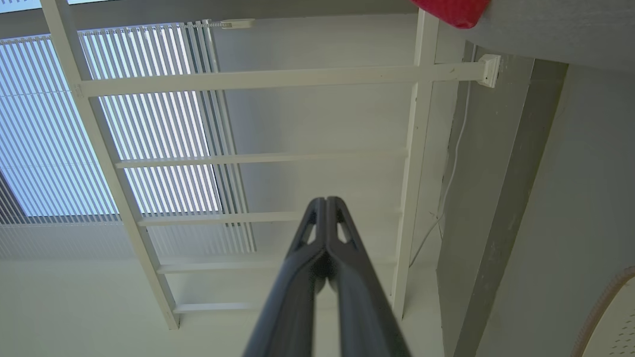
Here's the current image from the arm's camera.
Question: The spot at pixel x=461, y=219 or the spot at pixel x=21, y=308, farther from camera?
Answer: the spot at pixel x=21, y=308

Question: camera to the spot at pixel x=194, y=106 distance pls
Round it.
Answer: 83 cm

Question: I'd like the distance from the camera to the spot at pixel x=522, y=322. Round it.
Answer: 66 cm

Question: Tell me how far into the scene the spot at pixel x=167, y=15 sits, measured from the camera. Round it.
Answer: 74 cm

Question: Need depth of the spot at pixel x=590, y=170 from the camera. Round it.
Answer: 48 cm

